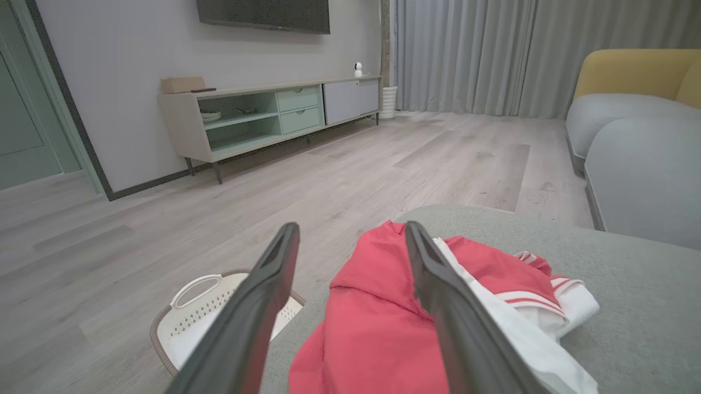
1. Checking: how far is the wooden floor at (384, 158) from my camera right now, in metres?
1.87 m
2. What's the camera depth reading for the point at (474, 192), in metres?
1.31 m
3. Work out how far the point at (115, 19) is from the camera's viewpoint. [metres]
1.27 m
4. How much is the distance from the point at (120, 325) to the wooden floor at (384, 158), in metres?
1.59 m
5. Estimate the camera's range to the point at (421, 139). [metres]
2.29 m
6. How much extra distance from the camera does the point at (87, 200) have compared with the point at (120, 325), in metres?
0.78 m
